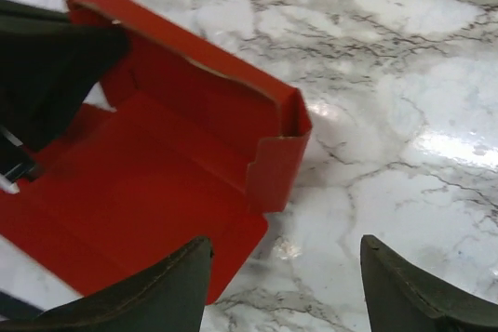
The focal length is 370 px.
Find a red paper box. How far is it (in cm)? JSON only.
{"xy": [196, 155], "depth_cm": 24.0}
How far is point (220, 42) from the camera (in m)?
0.25
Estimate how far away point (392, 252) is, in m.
0.12
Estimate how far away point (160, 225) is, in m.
0.22
